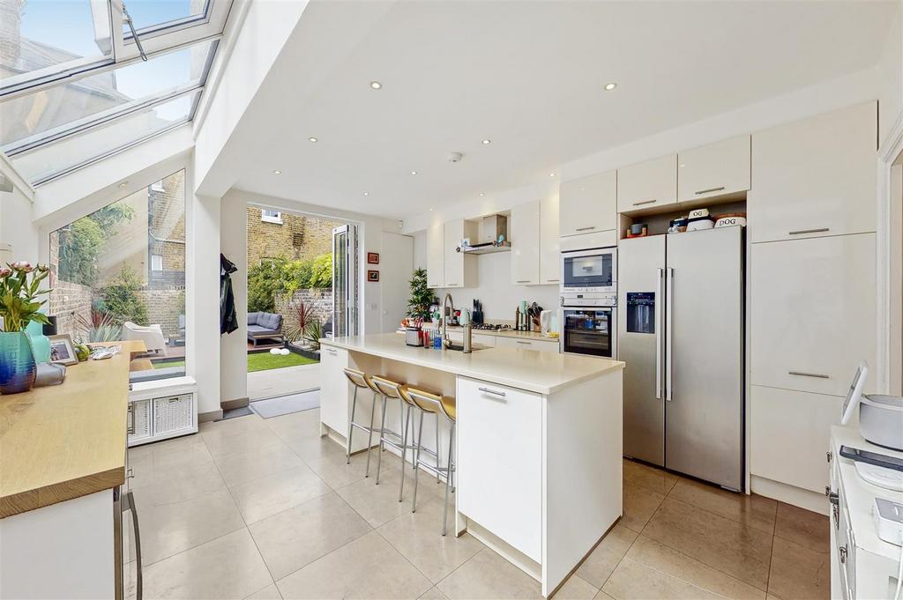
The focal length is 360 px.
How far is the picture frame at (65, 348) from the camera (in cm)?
205.5
